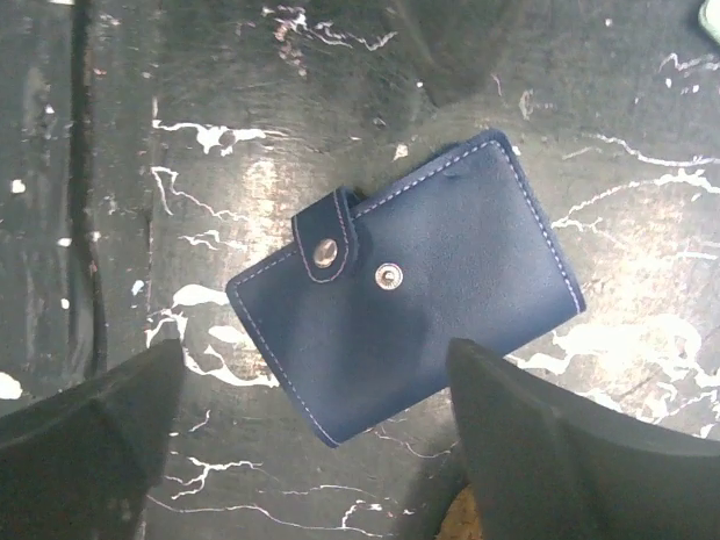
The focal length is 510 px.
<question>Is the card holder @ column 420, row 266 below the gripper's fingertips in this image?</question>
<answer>No.</answer>
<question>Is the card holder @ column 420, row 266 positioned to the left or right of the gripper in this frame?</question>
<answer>Right, I think.</answer>
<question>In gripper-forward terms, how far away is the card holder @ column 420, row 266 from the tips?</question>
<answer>That'd be 2.7 cm.</answer>
